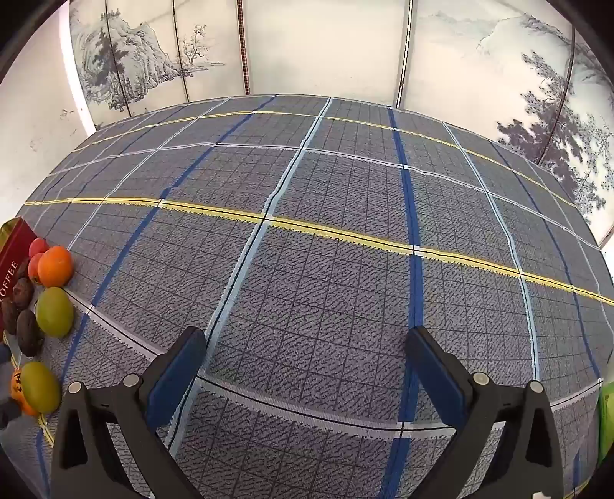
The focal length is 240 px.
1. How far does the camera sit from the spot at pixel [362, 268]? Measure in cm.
13.7 cm
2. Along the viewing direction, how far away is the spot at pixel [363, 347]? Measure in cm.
10.9 cm
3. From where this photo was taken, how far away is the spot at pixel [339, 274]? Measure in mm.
135 mm
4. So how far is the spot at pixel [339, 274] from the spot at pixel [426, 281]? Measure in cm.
5.5 cm
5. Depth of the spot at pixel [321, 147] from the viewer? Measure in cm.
22.6 cm
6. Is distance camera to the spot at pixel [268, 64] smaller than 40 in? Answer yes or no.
yes
